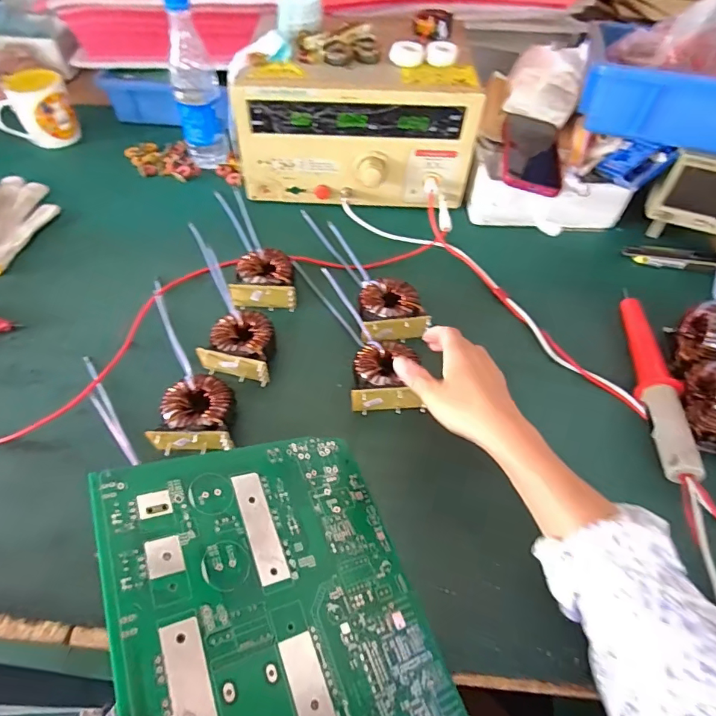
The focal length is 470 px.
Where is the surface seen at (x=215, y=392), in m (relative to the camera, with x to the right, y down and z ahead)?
(-0.143, 0.034, 0.461)

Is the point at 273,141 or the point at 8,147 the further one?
the point at 8,147

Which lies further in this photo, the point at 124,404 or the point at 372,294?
the point at 372,294

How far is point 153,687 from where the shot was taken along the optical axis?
0.28 meters

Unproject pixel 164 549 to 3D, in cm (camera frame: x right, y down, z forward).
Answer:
(-14.0, 13.9, 33.0)

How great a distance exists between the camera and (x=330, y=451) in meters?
0.45

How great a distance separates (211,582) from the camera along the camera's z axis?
0.33m

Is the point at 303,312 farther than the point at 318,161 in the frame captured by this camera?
No

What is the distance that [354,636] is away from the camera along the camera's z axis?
348 millimetres

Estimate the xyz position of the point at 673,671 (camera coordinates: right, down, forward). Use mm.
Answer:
(178, 177, 269)

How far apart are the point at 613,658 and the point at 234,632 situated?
0.810 feet

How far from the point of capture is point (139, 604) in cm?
30.2

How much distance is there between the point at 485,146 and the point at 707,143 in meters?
0.26

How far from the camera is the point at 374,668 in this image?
0.34m

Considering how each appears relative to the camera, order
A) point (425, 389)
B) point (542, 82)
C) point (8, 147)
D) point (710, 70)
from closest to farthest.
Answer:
1. point (425, 389)
2. point (710, 70)
3. point (542, 82)
4. point (8, 147)

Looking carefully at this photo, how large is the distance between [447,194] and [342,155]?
15.8 centimetres

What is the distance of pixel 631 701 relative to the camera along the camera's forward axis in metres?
0.29

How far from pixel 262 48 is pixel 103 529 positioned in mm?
610

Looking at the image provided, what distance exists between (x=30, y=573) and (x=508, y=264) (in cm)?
66.9

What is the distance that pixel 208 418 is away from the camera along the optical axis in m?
0.45

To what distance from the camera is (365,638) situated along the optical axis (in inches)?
13.80

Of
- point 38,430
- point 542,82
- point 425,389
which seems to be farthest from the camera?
point 542,82

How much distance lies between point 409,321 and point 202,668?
372 mm
